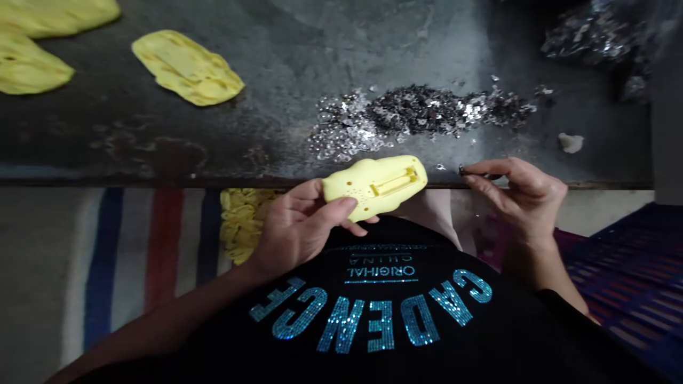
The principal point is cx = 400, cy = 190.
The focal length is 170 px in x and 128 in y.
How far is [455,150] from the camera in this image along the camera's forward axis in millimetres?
258

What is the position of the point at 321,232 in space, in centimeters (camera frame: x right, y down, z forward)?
(-6.5, 4.6, 14.1)

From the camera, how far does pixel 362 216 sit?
0.166 meters

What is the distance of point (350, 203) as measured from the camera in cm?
14.7

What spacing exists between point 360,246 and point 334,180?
0.116 m

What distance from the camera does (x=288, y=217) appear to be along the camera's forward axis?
0.149 metres

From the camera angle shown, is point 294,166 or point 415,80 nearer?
point 294,166

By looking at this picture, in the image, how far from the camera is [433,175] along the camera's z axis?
25.1cm

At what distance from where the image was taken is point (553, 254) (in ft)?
0.655

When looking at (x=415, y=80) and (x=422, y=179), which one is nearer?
(x=422, y=179)

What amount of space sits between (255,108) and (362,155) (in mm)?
154

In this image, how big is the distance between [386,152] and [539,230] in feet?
0.698

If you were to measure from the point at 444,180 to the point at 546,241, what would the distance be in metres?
0.149

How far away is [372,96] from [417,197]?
0.743ft

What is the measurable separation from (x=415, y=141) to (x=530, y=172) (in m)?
0.152

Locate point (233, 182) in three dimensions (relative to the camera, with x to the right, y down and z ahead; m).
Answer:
(-0.207, -0.014, 0.213)

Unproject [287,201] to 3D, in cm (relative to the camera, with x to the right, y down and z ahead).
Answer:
(-9.8, 1.3, 15.0)

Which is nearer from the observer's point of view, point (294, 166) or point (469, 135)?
point (294, 166)

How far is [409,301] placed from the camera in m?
0.143

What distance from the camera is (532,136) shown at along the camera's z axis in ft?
0.918

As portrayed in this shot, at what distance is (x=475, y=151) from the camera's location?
26.3 cm
